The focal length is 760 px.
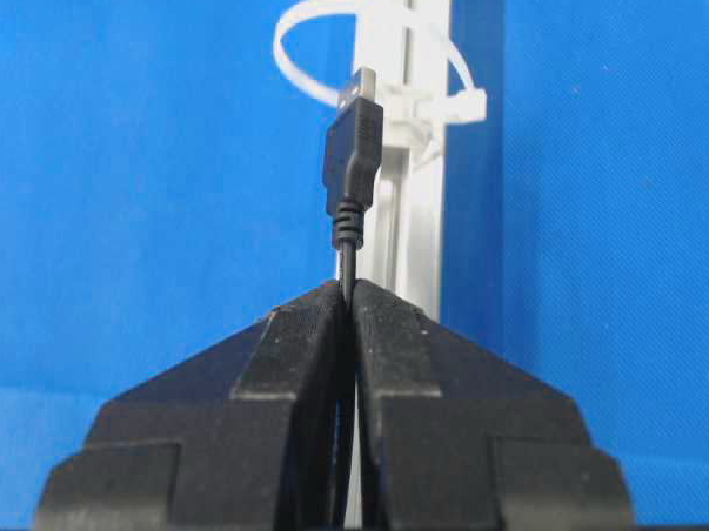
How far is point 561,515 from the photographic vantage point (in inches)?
2.58

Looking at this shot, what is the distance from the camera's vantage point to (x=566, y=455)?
0.236 feet

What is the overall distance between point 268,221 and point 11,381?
0.092 meters

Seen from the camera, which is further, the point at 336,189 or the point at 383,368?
the point at 336,189

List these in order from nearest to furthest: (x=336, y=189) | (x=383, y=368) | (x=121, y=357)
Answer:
(x=383, y=368), (x=336, y=189), (x=121, y=357)

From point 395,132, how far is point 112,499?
0.562 ft

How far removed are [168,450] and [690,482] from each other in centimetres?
19.3

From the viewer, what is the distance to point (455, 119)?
0.221m

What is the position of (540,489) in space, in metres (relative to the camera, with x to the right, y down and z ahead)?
(0.017, 0.020, 0.068)

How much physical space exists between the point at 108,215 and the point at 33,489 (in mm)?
87

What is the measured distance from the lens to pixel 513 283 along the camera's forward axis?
24.1 centimetres

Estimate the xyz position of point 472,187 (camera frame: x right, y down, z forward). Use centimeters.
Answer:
(3.9, -2.6, 25.4)

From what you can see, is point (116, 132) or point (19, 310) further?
point (116, 132)

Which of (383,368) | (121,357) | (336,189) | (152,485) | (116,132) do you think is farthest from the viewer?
(116,132)

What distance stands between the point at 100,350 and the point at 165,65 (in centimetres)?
10.5

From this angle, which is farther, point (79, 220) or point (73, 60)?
point (73, 60)

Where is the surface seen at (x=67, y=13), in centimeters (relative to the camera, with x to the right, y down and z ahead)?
(-10.4, -9.2, 27.9)

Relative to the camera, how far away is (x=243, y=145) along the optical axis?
0.260 m

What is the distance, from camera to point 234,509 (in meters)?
0.064

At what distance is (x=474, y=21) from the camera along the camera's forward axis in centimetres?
27.9

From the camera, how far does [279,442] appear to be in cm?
7.3

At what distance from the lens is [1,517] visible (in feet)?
0.696

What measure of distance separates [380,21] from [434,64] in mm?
26
